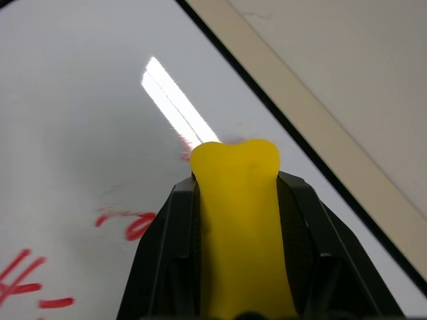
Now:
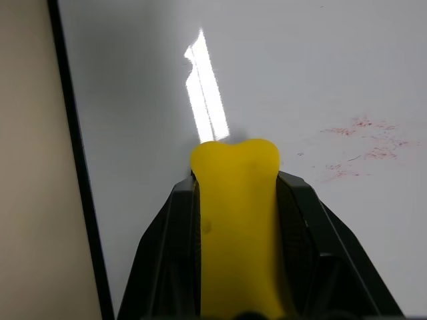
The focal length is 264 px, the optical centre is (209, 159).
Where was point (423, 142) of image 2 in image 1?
hidden
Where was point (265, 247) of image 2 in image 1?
moved
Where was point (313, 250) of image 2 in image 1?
on the gripper
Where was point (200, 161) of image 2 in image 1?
moved
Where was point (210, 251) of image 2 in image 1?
moved
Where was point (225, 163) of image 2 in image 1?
moved
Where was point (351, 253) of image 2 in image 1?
on the gripper
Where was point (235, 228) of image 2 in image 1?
moved
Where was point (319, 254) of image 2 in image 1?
on the gripper
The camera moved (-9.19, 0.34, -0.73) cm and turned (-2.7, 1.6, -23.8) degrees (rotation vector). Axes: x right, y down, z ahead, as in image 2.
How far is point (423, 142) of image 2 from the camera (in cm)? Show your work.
Same point in image 1: hidden, so can't triangulate
Estimated depth ≈ 12.6 cm
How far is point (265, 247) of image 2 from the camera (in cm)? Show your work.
Same point in image 1: it moved, so can't triangulate
Estimated depth ≈ 8.3 cm
